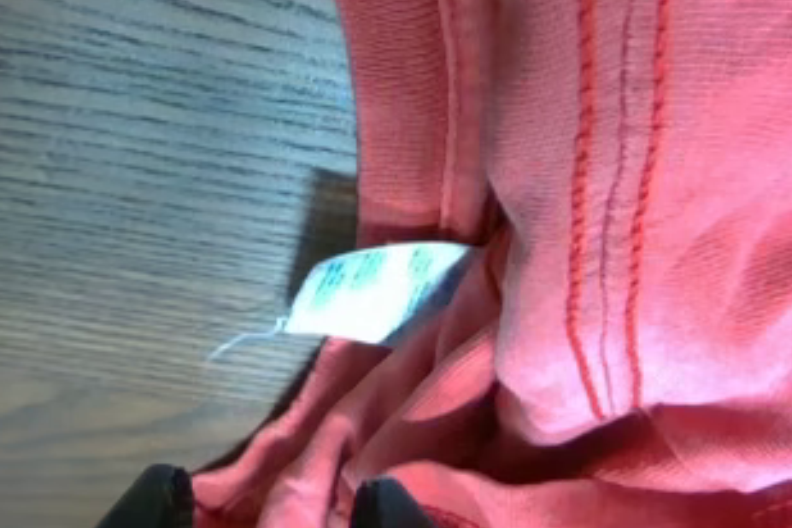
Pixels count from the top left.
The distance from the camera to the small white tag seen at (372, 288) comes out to 6 inches.
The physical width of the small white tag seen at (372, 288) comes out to 1 inch.
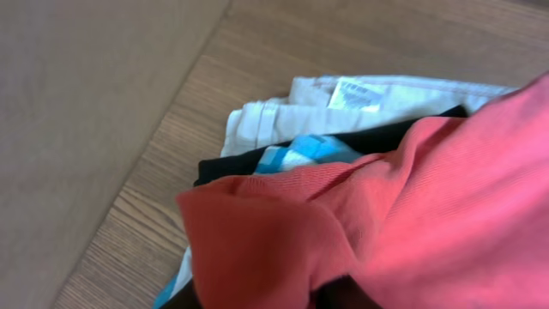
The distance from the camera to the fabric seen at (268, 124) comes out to 9 inches.
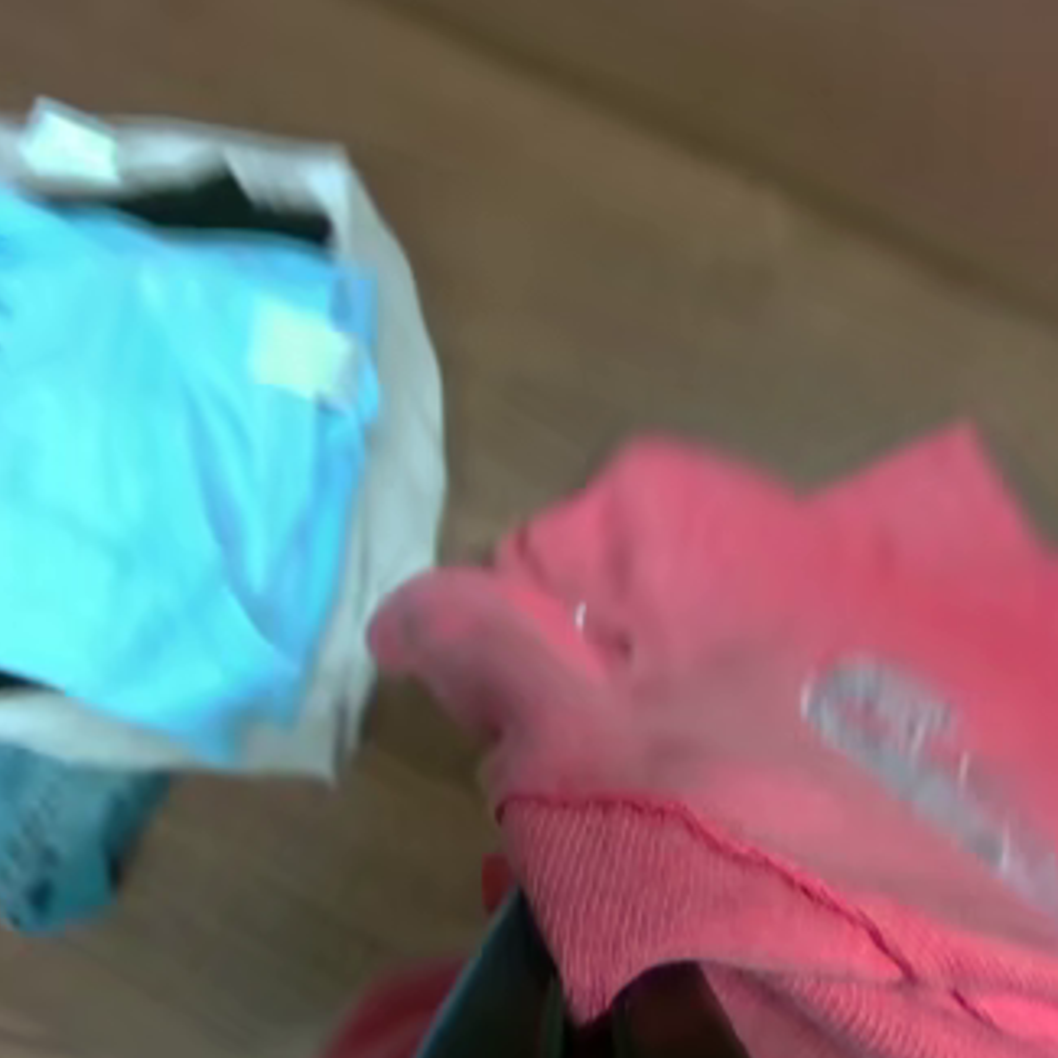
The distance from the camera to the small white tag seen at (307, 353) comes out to 15 inches.
